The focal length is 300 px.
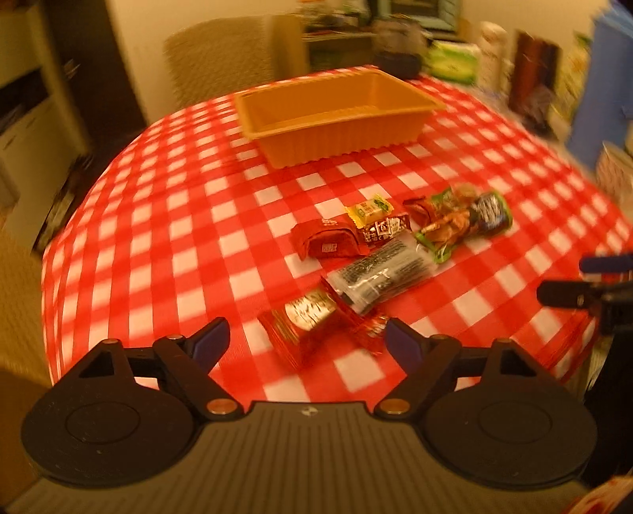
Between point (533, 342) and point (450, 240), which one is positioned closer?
point (533, 342)

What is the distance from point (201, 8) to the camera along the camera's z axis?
3.112 feet

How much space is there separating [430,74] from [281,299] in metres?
0.728

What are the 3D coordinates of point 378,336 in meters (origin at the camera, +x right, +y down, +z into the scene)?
(0.049, 0.061, 0.197)

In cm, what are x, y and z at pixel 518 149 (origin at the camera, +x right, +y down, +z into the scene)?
(34.5, -16.5, 37.5)

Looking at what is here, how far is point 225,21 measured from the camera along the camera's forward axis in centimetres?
90.4

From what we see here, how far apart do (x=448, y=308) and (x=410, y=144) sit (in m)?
0.266

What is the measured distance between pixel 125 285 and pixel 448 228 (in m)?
0.331

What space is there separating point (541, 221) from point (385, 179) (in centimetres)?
20.5

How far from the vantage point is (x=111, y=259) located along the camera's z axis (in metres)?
0.300

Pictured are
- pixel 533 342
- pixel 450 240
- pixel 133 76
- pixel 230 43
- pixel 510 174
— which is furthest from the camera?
pixel 133 76

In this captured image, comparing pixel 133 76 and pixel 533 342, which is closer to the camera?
pixel 533 342

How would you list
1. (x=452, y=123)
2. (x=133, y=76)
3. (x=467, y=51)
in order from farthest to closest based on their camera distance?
(x=133, y=76), (x=467, y=51), (x=452, y=123)

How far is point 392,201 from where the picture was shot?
1.025 ft

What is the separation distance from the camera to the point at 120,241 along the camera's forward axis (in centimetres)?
31.8

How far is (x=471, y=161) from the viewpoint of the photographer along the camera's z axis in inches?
14.01

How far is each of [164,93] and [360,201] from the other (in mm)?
1362

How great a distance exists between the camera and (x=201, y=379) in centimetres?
7.1

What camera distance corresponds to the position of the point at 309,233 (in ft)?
0.851

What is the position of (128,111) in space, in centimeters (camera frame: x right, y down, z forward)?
(-182.8, -140.5, 234.7)

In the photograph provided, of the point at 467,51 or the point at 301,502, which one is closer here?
the point at 301,502

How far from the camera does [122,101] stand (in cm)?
224.8

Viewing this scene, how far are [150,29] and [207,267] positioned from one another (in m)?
1.378
